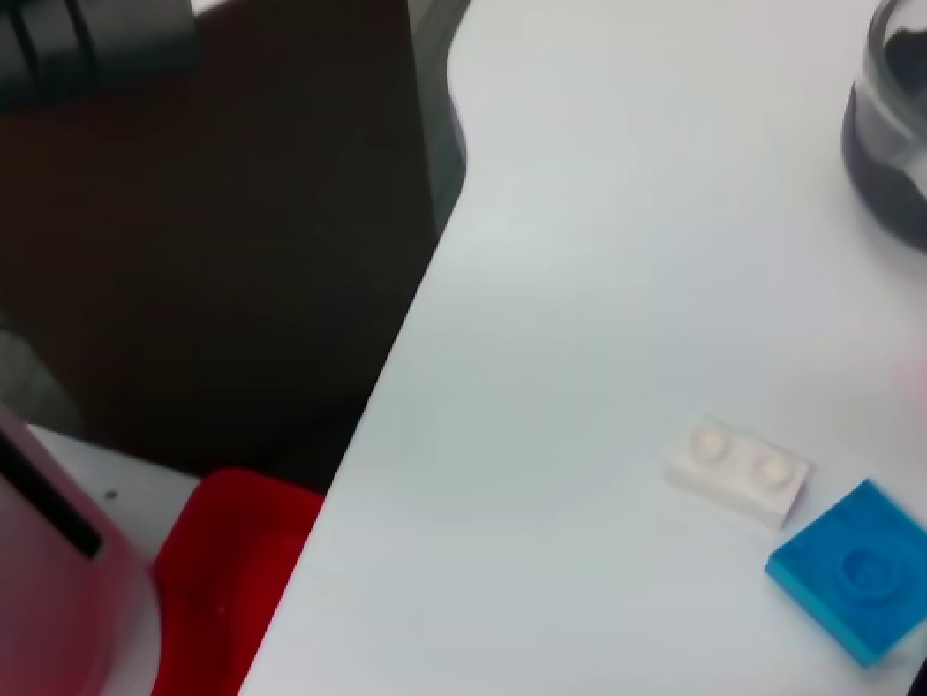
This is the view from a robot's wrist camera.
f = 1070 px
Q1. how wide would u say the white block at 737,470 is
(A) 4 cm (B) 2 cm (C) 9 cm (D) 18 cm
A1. (B) 2 cm

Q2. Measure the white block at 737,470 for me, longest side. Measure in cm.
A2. 3 cm

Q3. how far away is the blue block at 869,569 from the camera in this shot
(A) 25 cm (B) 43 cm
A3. (A) 25 cm

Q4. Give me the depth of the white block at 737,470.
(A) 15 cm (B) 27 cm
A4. (B) 27 cm

